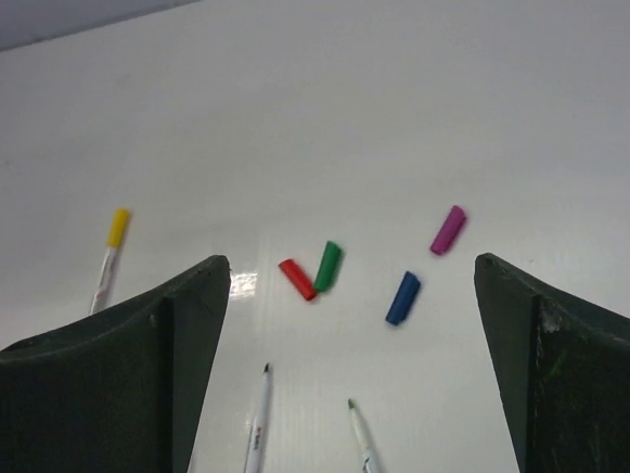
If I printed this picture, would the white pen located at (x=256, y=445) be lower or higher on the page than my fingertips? lower
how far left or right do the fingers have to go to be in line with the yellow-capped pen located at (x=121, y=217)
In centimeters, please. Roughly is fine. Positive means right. -23
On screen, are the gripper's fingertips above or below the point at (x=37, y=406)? above
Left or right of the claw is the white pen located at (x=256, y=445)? left
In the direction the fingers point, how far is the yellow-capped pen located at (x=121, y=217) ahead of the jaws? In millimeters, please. 189
